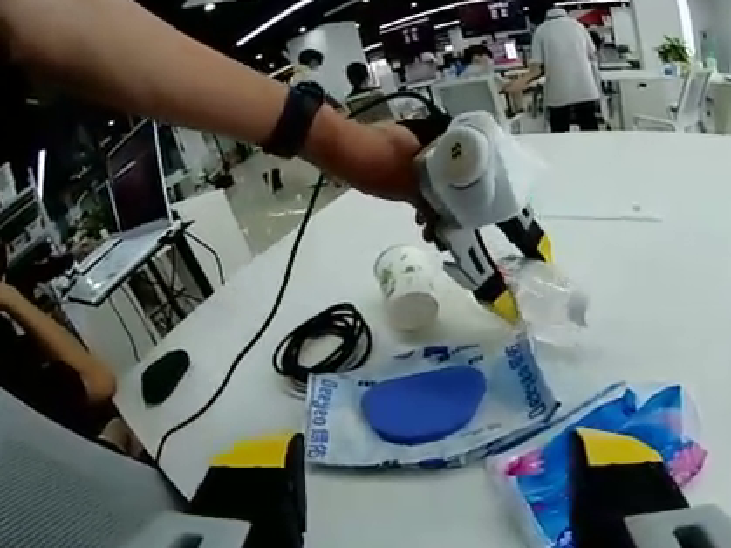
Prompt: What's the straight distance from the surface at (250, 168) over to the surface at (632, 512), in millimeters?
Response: 5470

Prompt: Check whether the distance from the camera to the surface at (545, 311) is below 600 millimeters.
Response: yes

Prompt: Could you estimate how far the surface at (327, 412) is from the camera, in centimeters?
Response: 31.2

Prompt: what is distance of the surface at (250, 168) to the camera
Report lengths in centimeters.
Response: 499.8

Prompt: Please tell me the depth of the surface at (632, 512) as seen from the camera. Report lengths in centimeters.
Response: 5.1

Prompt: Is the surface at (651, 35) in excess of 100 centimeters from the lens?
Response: yes

